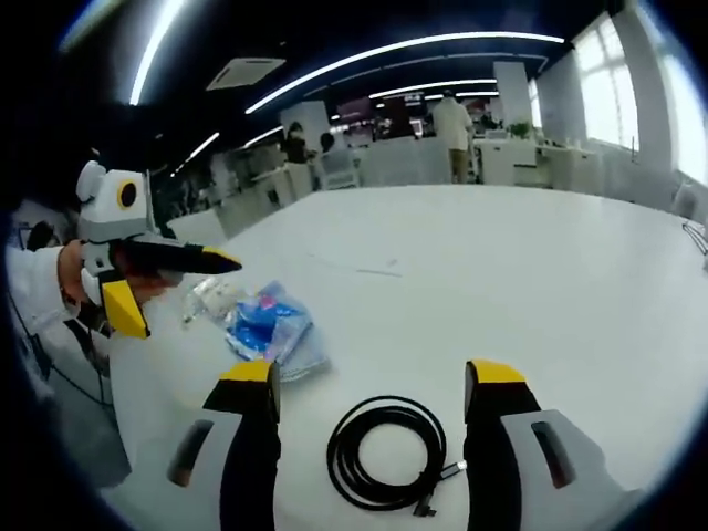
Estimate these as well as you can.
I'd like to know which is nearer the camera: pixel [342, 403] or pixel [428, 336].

pixel [342, 403]

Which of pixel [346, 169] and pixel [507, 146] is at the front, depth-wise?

pixel [507, 146]

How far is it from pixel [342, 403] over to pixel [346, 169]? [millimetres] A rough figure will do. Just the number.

3081

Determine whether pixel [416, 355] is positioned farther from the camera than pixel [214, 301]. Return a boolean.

False

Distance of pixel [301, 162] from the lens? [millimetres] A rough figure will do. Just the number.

3467

